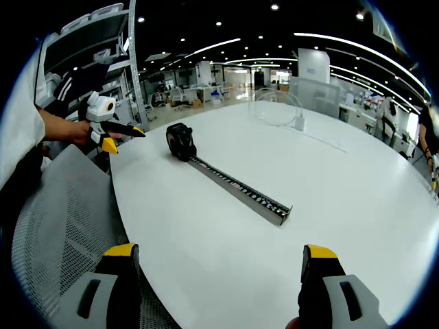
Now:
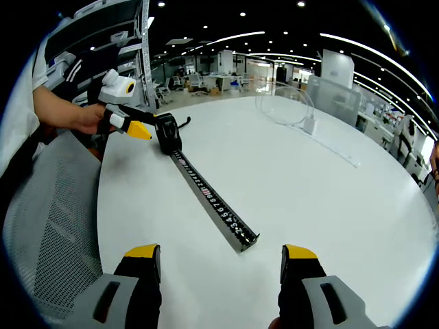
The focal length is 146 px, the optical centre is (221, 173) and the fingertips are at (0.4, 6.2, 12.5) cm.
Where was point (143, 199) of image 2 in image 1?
[170, 203]
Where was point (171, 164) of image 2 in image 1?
[191, 169]
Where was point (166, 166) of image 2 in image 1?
[186, 171]
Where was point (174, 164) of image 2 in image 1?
[195, 168]
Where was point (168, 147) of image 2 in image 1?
[184, 154]
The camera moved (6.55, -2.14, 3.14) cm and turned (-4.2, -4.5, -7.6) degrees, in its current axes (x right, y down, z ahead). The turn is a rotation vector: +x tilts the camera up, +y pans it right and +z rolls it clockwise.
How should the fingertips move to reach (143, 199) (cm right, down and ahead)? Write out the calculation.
Same point in image 1: (170, 203)
Lens distortion: too large to triangulate
Estimated depth ~ 21.1 cm
Right of the camera ~ -12.8 cm
Down from the camera ~ 4.2 cm
From the fingertips = (right, down, depth) - fingertips = (-12.8, 4.2, 21.1) - (0.4, 6.2, 12.5) = (-13.2, -2.0, 8.6) cm
Is that point where the fingertips would close? no
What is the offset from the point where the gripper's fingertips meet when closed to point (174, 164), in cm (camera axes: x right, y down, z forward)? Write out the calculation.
Same point in image 1: (195, 168)
Lens distortion: small
Without the rotation = (195, 168) rotated by (4.2, 4.5, 7.6) degrees = (208, 155)
Parallax in x = 208 - 174 = 34 px
Pixels from centre = 208 - 221 = -13 px
Depth = (focal length * move right - pixels from centre * move ahead) / parallax = (146 * 6.55 - (-13) * 3.14) / 34 = (956.3 - (-40.82)) / 34 = 997.12 / 34 = 29.3 cm
Right of the camera ~ -9.7 cm
Down from the camera ~ -2.0 cm
From the fingertips = (right, down, depth) - fingertips = (-9.7, -2.0, 29.3) - (0.4, 6.2, 12.5) = (-10.1, -8.2, 16.8) cm
Is that point where the fingertips would close? no
